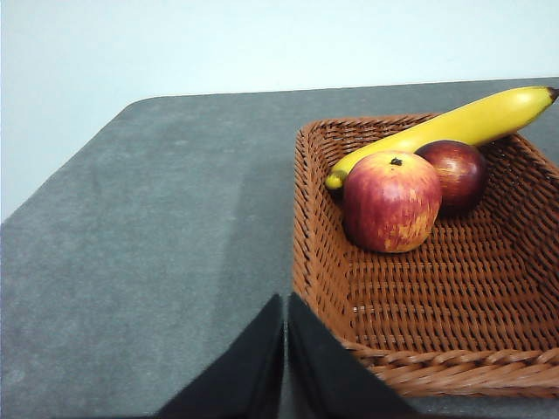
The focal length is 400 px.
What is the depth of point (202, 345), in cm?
25.3
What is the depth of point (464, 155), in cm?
30.9
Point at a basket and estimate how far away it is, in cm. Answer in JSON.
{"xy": [452, 316], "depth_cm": 25.1}
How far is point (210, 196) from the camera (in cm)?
40.9
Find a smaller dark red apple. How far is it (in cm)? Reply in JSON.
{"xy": [458, 163], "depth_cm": 30.6}
